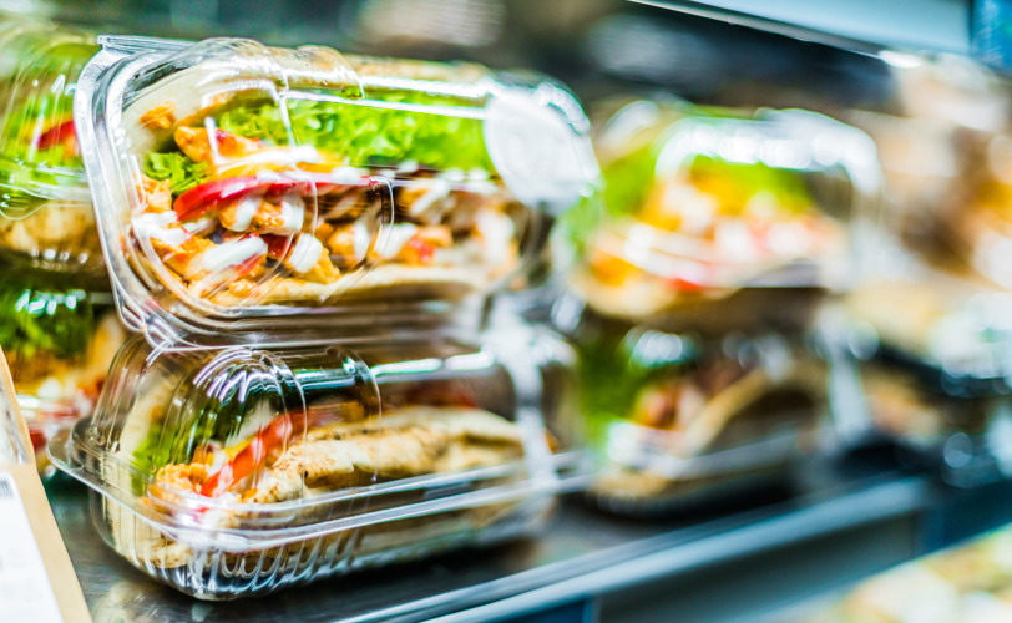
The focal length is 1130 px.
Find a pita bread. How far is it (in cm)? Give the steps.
Position in the image: (369, 287)
Edge pixels: (212, 299), (481, 279)
Apparent size = √((481 - 212)² + (299 - 279)²) = 270 px
Real size ≈ 10.0 cm
Distance = focal length × real size / apparent size = 1130 × 10.0 / 270 = 41.9 cm
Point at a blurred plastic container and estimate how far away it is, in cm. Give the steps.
Position in the image: (312, 460)
Edge pixels: (61, 467), (555, 441)
Apparent size = √((555 - 61)² + (467 - 441)²) = 495 px
Real size ≈ 16.9 cm
Distance = focal length × real size / apparent size = 1130 × 16.9 / 495 = 38.6 cm
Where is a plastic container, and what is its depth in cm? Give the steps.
Position in the image: (314, 183)
Edge pixels: (94, 187), (595, 176)
Apparent size = √((595 - 94)² + (187 - 176)²) = 501 px
Real size ≈ 17.2 cm
Distance = focal length × real size / apparent size = 1130 × 17.2 / 501 = 38.8 cm
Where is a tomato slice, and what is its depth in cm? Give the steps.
Position in the image: (246, 187)
Edge pixels: (172, 204), (347, 185)
Apparent size = √((347 - 172)² + (204 - 185)²) = 176 px
Real size ≈ 5.6 cm
Distance = focal length × real size / apparent size = 1130 × 5.6 / 176 = 36.0 cm
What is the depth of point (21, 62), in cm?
39.1
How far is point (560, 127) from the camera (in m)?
0.471
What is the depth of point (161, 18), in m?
0.445
